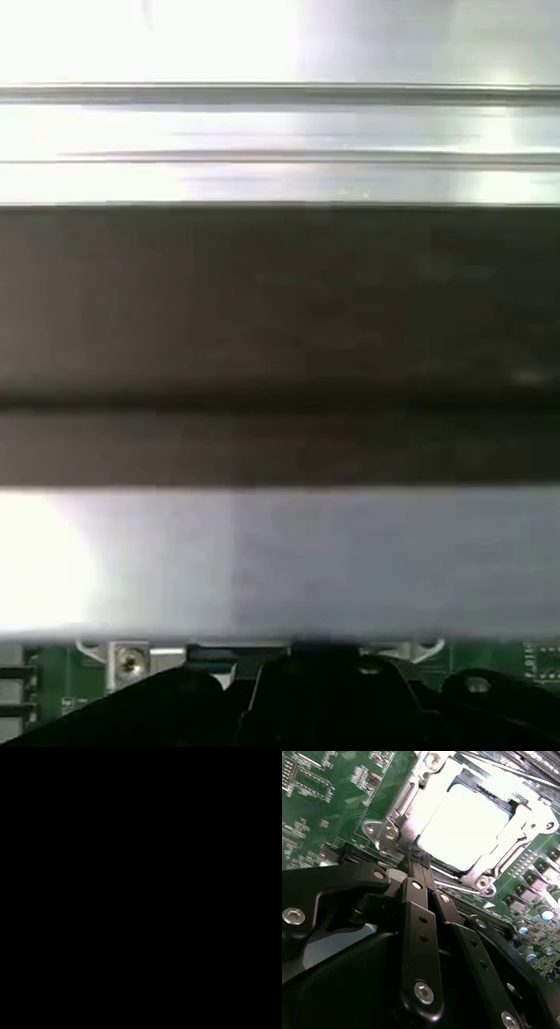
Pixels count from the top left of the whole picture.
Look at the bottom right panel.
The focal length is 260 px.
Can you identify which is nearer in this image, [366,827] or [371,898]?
[371,898]

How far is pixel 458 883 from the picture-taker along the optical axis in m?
0.179

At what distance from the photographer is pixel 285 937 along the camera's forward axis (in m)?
0.063

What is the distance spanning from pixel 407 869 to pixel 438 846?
0.099 feet

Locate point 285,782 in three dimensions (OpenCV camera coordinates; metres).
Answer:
(-0.077, -0.062, 0.136)

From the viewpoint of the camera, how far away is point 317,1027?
51mm

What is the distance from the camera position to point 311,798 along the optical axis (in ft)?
0.466

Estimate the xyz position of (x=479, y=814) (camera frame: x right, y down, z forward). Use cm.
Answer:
(3.3, -4.3, 14.6)

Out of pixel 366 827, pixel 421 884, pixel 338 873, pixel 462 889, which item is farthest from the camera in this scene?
pixel 462 889

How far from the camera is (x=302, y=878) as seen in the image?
84mm

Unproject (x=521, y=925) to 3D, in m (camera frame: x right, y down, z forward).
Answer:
(0.075, 0.027, 0.200)

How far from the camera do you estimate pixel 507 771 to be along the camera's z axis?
14.0cm

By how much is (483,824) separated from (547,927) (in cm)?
10.9

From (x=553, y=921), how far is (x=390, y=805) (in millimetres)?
152

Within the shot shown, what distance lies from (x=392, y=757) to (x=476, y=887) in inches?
3.84

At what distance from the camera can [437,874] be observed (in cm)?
17.2

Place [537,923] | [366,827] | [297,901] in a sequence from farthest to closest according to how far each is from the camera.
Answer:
[537,923] → [366,827] → [297,901]

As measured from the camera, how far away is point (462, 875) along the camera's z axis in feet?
0.562

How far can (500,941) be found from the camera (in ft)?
0.377

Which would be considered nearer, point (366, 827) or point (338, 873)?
point (338, 873)

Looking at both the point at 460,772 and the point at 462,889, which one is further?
the point at 462,889

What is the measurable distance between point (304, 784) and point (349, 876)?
77mm

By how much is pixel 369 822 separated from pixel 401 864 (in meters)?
0.033
